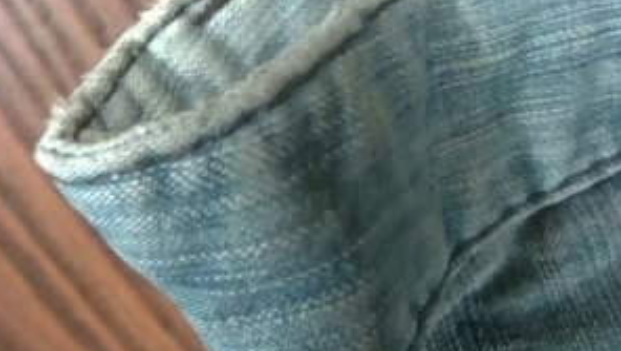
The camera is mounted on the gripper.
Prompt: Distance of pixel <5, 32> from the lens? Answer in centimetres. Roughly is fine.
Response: Maybe 12 cm.

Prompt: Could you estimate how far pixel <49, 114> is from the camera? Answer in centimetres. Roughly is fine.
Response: 12 cm, roughly.

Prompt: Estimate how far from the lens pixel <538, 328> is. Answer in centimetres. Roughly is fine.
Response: 12 cm from the camera.

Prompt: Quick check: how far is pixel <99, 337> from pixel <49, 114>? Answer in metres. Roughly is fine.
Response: About 0.05 m, straight-line.

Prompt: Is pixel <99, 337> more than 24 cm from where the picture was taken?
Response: no

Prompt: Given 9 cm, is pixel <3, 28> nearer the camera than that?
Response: no

